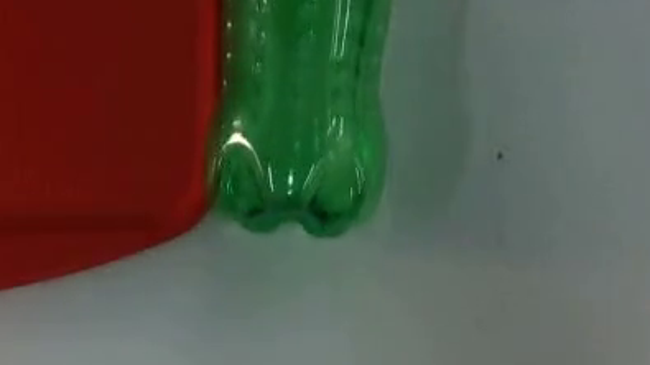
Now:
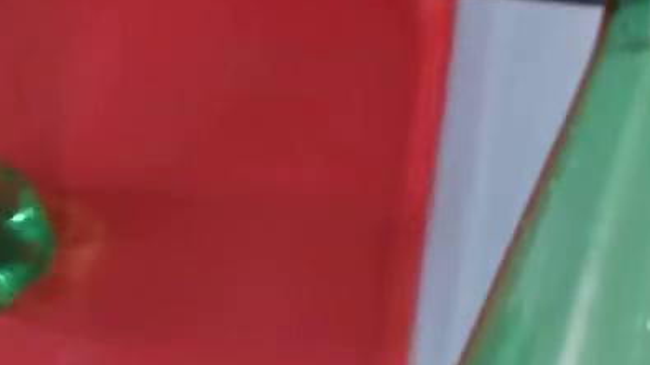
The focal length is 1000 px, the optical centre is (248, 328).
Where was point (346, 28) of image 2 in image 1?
out of view
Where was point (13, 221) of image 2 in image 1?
out of view
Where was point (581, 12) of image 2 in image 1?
out of view
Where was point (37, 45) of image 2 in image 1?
out of view
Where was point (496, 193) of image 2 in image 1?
out of view
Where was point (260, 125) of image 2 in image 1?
out of view
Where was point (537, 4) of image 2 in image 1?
out of view
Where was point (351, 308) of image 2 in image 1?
out of view
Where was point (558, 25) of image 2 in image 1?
out of view
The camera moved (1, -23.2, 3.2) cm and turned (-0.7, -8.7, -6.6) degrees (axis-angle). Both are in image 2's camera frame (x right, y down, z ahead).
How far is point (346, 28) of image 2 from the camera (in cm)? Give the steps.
Same point in image 1: out of view, so can't triangulate
Estimated depth ≈ 37.5 cm
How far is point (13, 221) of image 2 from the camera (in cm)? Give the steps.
Same point in image 1: out of view, so can't triangulate
Estimated depth ≈ 34.9 cm
